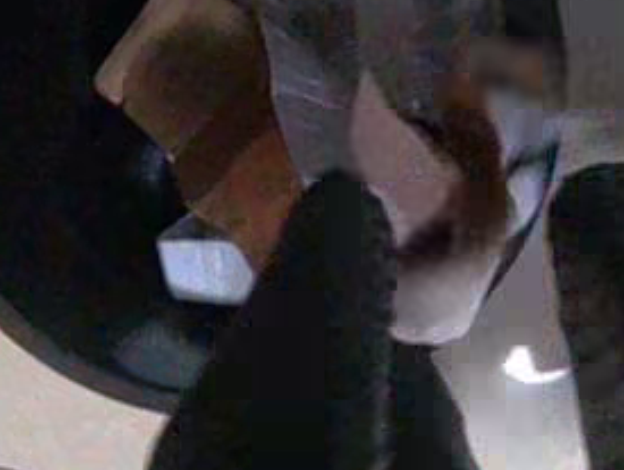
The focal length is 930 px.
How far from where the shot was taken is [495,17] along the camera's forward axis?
0.381 meters

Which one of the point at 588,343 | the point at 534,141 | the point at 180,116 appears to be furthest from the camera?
the point at 180,116

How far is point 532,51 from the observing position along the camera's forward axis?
349 millimetres

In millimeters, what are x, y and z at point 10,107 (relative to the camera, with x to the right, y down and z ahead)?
(-138, -59, 437)

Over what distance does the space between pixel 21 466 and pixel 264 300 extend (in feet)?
2.037

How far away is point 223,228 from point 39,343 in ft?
0.311

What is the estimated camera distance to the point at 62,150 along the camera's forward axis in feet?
1.566

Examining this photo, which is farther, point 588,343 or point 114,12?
point 114,12

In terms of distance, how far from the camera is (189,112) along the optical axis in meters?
0.478

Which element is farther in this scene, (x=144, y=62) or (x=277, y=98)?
(x=144, y=62)

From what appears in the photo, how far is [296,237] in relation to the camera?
0.087 meters

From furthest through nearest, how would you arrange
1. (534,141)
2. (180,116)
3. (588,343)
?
(180,116) → (534,141) → (588,343)

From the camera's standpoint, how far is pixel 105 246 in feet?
1.563

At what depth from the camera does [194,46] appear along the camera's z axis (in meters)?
0.475

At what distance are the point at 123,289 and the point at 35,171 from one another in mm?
70

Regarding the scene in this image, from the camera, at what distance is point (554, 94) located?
1.109 feet

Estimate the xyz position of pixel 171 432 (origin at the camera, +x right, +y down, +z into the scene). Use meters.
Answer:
(-0.011, 0.015, 0.074)

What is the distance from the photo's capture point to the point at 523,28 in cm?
35.6

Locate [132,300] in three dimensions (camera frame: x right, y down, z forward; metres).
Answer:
(-0.085, 0.030, 0.457)

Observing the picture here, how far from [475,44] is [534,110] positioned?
59mm

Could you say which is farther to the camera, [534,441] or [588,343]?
[534,441]

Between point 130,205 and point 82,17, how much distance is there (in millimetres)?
101

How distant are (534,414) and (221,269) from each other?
25.7 cm
